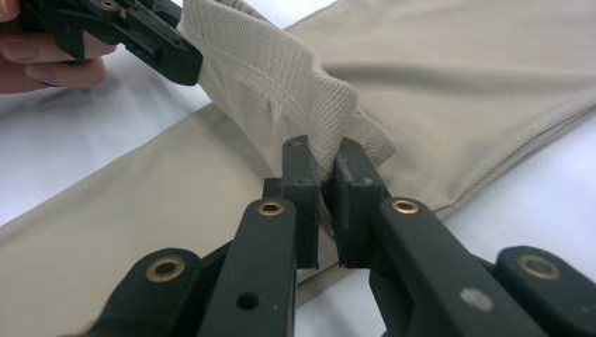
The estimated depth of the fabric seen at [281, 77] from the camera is eleven centimetres.
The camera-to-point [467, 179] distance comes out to fourteen centimetres.
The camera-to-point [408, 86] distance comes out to eighteen centimetres.
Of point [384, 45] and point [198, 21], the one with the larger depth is point [384, 45].
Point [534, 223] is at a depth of thirteen centimetres.
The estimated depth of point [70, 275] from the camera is fifteen centimetres.
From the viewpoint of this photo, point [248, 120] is fourteen centimetres away.
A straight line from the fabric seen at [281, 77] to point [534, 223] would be twelve centimetres long.
